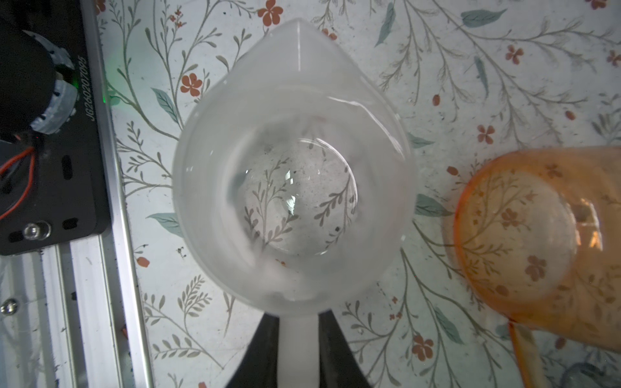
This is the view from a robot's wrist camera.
Measured at the fingertips, my distance to the upright frosted jug at (x=291, y=168) is 9.0 cm.
To be level with the orange server at (x=524, y=235), the gripper must still advance 6.0 cm.
The orange server at (x=524, y=235) is positioned to the gripper's right.
